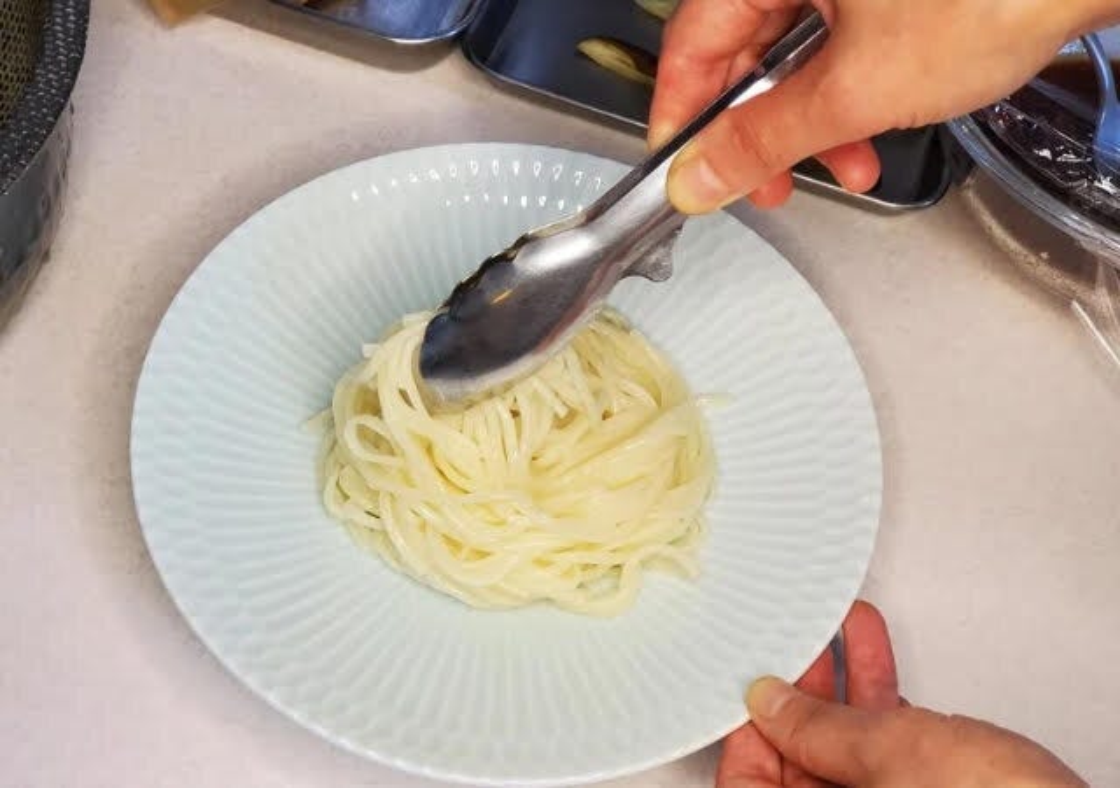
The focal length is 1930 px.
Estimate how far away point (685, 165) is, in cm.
55.5
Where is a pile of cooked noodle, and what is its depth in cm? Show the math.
Location: (525, 473)
Edges: (319, 466), (711, 480)
Size in the image = sqrt((711 - 319)^2 + (480 - 466)^2) = 392 px
True size ≈ 13.2 cm
Distance from the camera = focal length * true size / size in the image = 1930 * 13.2 / 392 = 65.0 cm
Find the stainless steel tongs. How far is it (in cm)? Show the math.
Location: (576, 260)
Edges: (429, 393), (825, 32)
Size in the image = sqrt((825 - 429)^2 + (393 - 32)^2) = 536 px
True size ≈ 16.3 cm
Distance from the camera = focal length * true size / size in the image = 1930 * 16.3 / 536 = 58.7 cm
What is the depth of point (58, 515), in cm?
63.7
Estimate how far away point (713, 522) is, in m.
0.643
